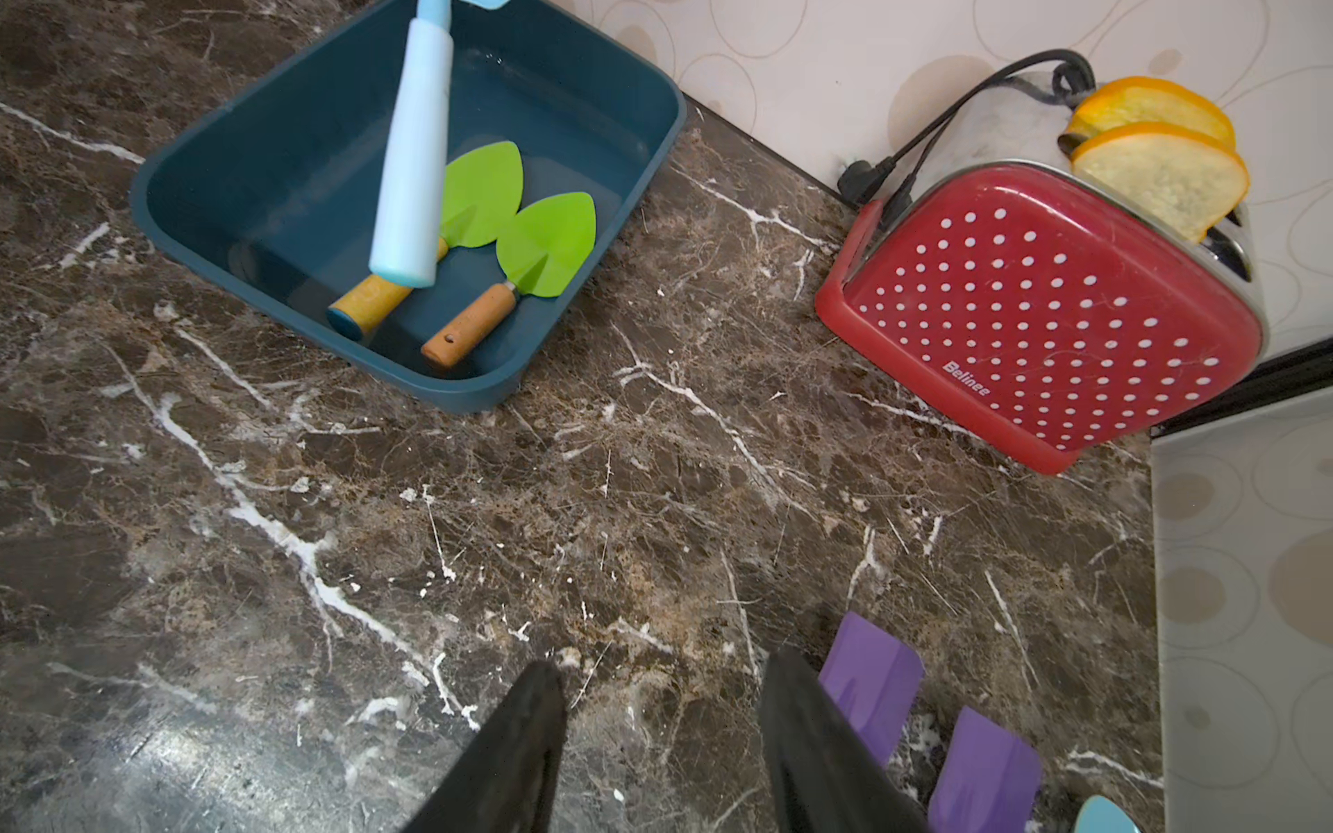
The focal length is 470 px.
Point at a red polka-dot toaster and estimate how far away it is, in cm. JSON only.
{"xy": [1025, 299], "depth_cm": 34.0}
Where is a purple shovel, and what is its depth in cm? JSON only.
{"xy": [988, 785], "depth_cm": 31.5}
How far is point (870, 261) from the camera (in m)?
0.396
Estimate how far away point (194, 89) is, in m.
0.380
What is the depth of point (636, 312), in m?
0.411
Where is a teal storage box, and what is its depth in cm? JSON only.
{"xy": [252, 198], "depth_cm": 33.5}
